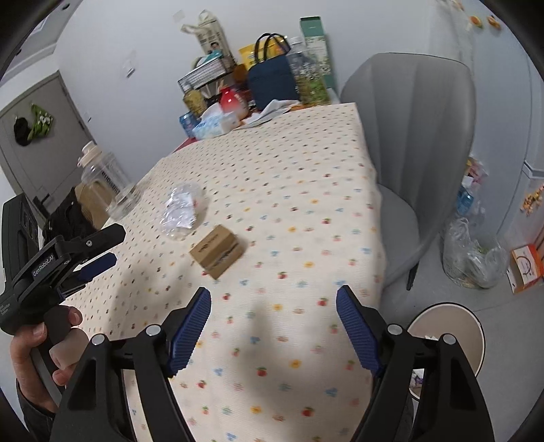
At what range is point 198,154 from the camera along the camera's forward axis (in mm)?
544

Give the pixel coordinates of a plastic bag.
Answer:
(471, 257)

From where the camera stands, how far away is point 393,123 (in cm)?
48.7

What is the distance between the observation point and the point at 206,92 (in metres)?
0.773

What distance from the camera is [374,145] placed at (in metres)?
0.587

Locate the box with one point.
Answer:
(217,251)

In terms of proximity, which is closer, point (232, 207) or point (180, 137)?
point (232, 207)

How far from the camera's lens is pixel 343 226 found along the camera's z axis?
0.202 metres

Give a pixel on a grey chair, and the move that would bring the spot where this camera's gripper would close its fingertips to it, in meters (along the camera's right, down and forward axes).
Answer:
(418, 142), offset (0.398, -0.284, 0.297)

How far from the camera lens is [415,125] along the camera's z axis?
413 mm

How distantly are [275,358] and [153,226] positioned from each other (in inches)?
12.51

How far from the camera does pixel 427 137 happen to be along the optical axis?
1.250ft

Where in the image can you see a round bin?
(455, 333)

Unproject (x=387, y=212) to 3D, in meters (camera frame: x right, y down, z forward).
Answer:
(0.350, -0.063, 0.561)

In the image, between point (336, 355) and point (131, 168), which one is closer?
point (336, 355)

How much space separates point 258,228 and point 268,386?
0.167 metres

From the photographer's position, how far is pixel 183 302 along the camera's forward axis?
20.2cm

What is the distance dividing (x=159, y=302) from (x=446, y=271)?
3.549 feet

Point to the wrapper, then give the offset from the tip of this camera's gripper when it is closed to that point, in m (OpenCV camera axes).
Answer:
(181, 211), offset (-0.133, -0.068, 0.154)

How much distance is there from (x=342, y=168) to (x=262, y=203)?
0.122 m

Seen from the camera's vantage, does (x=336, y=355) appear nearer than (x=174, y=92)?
Yes

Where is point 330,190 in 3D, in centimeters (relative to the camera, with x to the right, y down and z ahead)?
(7.1, -5.2, 24.5)
